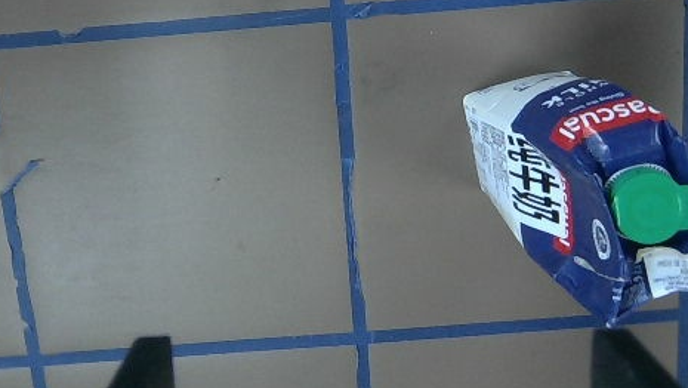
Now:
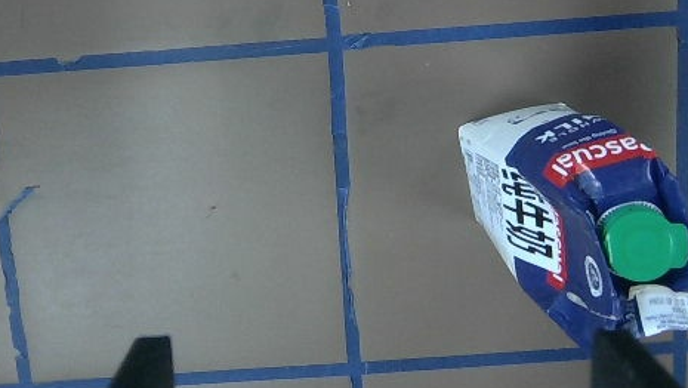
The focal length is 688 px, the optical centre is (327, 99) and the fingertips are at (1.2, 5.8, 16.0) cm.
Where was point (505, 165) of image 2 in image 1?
[511, 131]
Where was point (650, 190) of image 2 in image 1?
[658, 152]
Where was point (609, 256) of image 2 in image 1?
[617, 219]
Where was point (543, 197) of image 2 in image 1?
[550, 162]
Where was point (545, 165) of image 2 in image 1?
[552, 129]
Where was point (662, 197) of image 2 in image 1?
[670, 160]
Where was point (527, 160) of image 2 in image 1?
[533, 125]
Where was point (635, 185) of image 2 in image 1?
[643, 148]
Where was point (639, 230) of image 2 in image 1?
[648, 192]
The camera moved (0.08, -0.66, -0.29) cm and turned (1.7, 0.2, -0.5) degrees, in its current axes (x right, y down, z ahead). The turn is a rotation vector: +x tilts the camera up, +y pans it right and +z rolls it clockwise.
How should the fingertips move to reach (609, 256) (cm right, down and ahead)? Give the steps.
Match in image 1: (617, 219)
Lens distortion: small
Corrected for the turn = (617, 219) rotated by (-1.7, -0.2, 0.5) degrees = (615, 242)
Parallax in y = 242 − 256 = -14 px
Pixels from centre = 242 − 99 = 143 px
Depth = (focal length × move down − pixels from centre × move ahead) ÷ parallax = (688 × (-0.66) − 143 × (-0.29)) ÷ (-14) = (-454.08 − (-41.47)) ÷ (-14) = -412.61 ÷ (-14) = 29.5 cm
Right of the camera = (x − centre x) × depth ÷ focal length = (609 − 327) × 29.5 ÷ 688 = 12.1 cm
Down from the camera = (y − centre y) × depth ÷ focal length = (256 − 99) × 29.5 ÷ 688 = 6.7 cm
Offset = (right, down, depth) − fingertips = (12.1, 6.7, 29.5) − (1.2, 5.8, 16.0) = (10.9, 0.9, 13.5) cm
If I closed now, would that point be between the fingertips? no
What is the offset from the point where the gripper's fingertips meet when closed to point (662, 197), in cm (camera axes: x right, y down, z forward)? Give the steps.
Match in image 1: (670, 160)
Lens distortion: small
Corrected for the turn = (670, 160) rotated by (-1.7, -0.2, 0.5) degrees = (667, 183)
Parallax in y = 183 − 197 = -14 px
Pixels from centre = 183 − 99 = 84 px
Depth = (focal length × move down − pixels from centre × move ahead) ÷ parallax = (688 × (-0.66) − 84 × (-0.29)) ÷ (-14) = (-454.08 − (-24.36)) ÷ (-14) = -429.72 ÷ (-14) = 30.7 cm
Right of the camera = (x − centre x) × depth ÷ focal length = (662 − 327) × 30.7 ÷ 688 = 14.9 cm
Down from the camera = (y − centre y) × depth ÷ focal length = (197 − 99) × 30.7 ÷ 688 = 4.4 cm
Offset = (right, down, depth) − fingertips = (14.9, 4.4, 30.7) − (1.2, 5.8, 16.0) = (13.7, -1.4, 14.7) cm
If I closed now, would that point be between the fingertips? no
